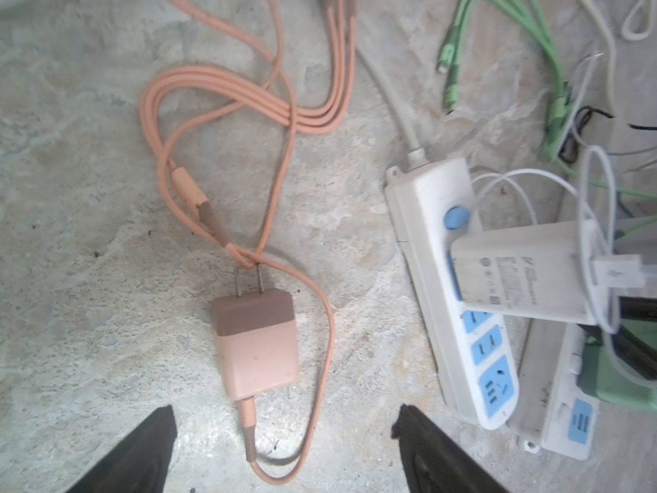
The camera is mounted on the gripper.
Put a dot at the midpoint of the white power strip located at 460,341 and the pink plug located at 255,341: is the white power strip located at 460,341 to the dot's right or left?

right

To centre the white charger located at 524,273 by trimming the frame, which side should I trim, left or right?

left

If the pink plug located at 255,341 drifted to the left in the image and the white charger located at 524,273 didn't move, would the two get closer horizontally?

no

